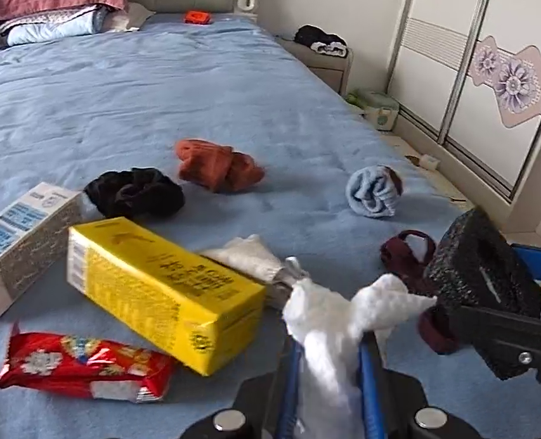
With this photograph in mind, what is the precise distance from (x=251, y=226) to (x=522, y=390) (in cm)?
24.0

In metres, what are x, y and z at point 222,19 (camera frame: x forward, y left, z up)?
(1.533, 0.232, 0.866)

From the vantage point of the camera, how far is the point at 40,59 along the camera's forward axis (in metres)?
0.90

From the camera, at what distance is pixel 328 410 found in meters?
0.10

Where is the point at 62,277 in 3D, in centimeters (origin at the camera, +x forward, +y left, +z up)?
(24.9, 15.1, -3.8)

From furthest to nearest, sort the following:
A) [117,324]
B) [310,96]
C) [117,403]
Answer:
[310,96]
[117,324]
[117,403]

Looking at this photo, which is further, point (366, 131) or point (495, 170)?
point (495, 170)

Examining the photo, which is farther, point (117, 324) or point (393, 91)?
point (393, 91)

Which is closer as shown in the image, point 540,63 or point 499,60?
point 540,63

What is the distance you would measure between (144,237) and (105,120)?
35.3 cm

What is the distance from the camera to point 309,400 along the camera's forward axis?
10.3 centimetres

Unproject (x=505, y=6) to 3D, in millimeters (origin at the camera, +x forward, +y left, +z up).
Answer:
(1271, -956, 958)

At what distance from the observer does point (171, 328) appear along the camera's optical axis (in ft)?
0.60

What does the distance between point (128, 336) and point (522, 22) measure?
1711 millimetres

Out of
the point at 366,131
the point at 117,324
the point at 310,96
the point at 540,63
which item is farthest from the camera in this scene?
the point at 540,63

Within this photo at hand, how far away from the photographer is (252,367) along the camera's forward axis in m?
0.20

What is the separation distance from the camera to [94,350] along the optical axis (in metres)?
0.18

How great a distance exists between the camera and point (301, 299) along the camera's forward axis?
0.12 metres

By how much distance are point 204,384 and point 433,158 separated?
184.3 centimetres

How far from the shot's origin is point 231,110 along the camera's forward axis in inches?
22.36

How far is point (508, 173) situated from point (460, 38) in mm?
720

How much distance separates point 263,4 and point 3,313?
2028 mm

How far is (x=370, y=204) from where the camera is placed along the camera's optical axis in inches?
13.80
